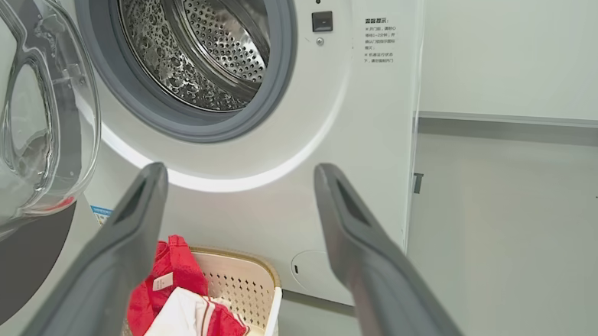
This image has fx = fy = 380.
what is distance of the point at [550, 126] to the camera
Reply in plain English.
Approximately 46.4 inches.
Find the distance between the point at [423, 139] and the point at [489, 120]. Reply in plain English.
I'd say 6.8 inches.
Compute the depth of the point at [89, 304] in camera coordinates. Reply in plain English.
It's roughly 2.6 inches from the lens.
Need depth of the point at [437, 119] from the camera. Reply in plain English.
Depth: 51.5 inches.
The point at [423, 139] — depth? Reply in plain English.
I'd say 47.3 inches.
Let me know the depth of the point at [255, 167]. Reply in plain English.
Roughly 22.4 inches.
is the point at [489, 120] further away than 30 inches from cam
yep
What distance separates the point at [592, 172] from the camera? Reply in plain English.
The point at [592, 172] sits about 38.4 inches away.
